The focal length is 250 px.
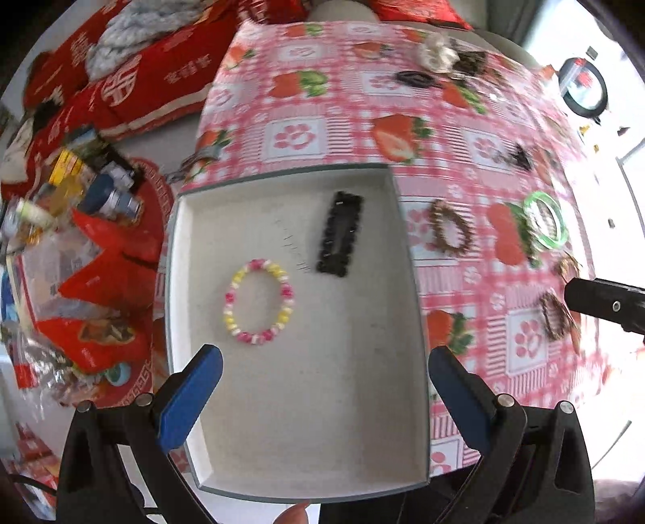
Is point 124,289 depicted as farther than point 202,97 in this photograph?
No

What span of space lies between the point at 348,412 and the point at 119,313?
482 millimetres

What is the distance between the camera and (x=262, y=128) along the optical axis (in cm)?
26.6

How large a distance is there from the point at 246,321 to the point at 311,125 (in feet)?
0.77

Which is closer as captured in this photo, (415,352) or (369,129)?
(415,352)

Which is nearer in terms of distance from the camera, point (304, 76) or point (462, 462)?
point (462, 462)

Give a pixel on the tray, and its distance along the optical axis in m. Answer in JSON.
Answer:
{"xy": [403, 250], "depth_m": 0.200}

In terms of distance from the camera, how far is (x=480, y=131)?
0.850ft

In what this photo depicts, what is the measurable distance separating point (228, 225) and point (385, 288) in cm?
16.2

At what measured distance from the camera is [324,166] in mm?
210

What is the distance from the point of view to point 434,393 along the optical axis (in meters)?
0.20

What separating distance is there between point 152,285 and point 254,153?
1.020 ft

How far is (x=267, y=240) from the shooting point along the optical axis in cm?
22.6

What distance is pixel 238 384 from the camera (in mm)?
199

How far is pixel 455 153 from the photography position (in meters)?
0.25

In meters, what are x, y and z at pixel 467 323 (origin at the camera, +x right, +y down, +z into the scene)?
(0.137, 0.047, 0.209)

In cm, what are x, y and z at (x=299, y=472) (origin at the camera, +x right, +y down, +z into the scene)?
(-2.4, 18.5, 17.9)

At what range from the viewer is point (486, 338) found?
206mm
